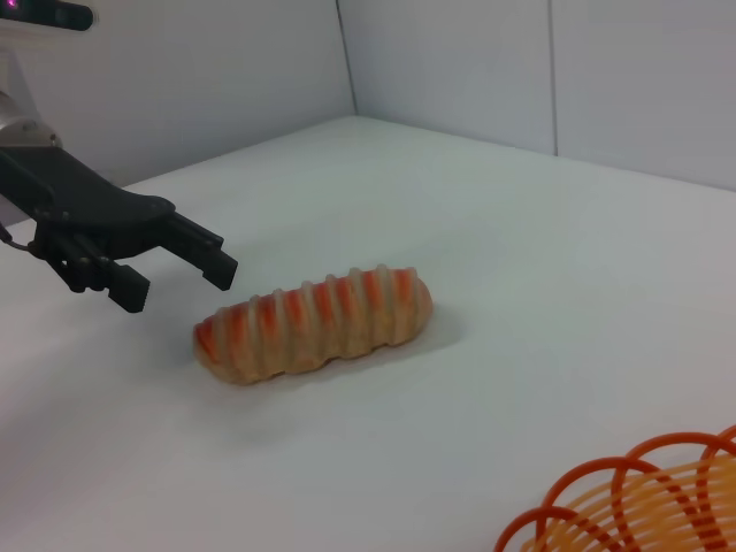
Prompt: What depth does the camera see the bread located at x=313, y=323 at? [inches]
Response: About 15.8 in

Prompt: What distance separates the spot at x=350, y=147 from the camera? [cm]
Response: About 85.7 cm

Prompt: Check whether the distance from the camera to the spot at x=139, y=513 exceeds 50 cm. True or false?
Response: False

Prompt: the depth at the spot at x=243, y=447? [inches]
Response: About 14.3 in

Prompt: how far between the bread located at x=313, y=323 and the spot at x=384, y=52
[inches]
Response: About 22.7 in

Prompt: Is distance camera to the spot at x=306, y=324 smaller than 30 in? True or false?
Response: True

